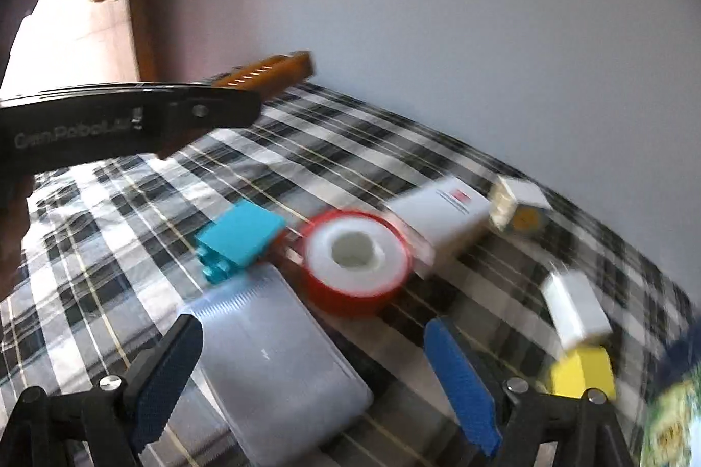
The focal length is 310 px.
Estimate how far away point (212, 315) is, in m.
0.126
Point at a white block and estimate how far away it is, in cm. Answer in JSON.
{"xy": [574, 304], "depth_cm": 12.8}
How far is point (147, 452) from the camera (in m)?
0.094
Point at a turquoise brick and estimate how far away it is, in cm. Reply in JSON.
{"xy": [237, 241], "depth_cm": 14.7}
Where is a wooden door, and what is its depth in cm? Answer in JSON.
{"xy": [124, 9], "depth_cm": 44.4}
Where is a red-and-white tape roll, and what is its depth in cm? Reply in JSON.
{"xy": [355, 256], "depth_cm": 15.6}
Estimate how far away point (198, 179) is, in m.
0.231
